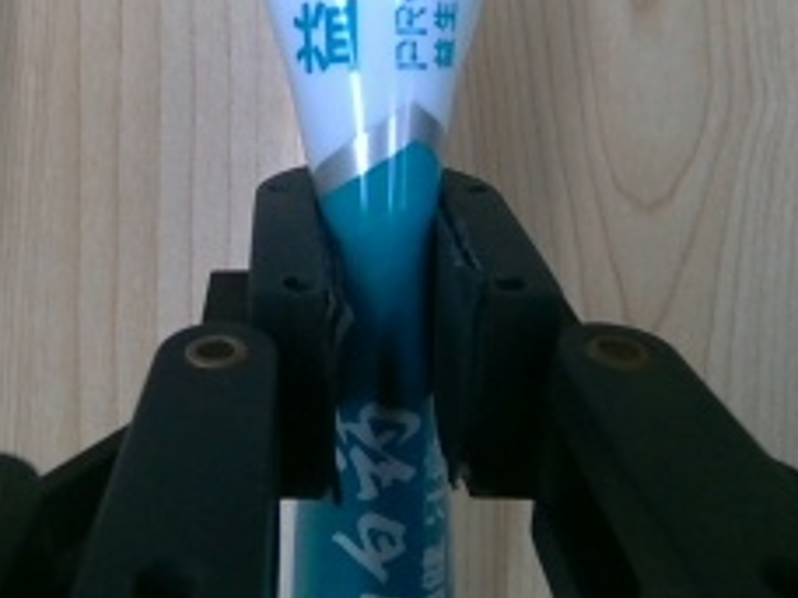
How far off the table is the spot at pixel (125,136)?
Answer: 0.0 inches
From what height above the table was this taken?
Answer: 6.8 inches
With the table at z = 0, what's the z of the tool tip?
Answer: 2.4 inches
